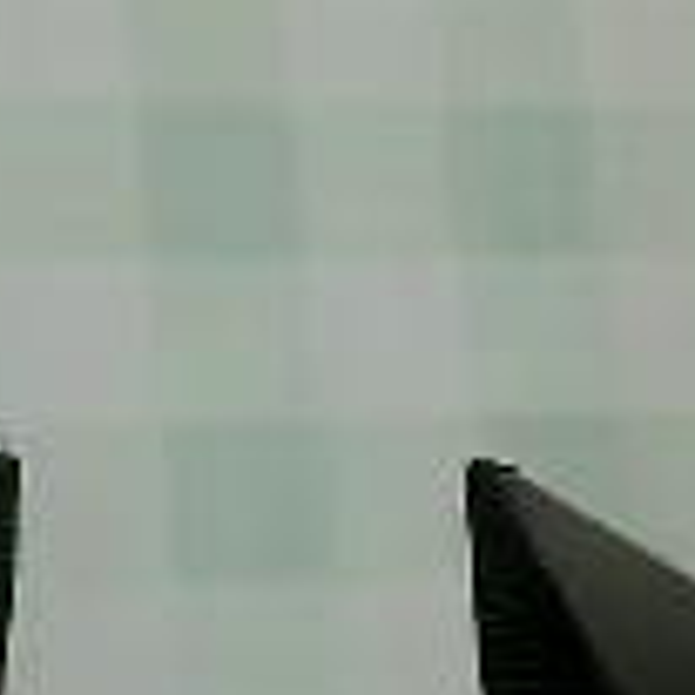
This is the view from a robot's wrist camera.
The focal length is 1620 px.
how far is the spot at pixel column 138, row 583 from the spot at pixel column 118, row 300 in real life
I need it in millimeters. 66 mm
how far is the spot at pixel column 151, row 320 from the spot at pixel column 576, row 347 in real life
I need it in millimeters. 106 mm
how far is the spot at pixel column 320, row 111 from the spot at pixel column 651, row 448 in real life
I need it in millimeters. 117 mm
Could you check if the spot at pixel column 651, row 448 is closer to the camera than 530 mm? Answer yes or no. Yes
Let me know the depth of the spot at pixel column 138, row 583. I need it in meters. Approximately 0.375 m.
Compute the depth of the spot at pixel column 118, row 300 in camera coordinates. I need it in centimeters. Estimated at 38.1 cm.
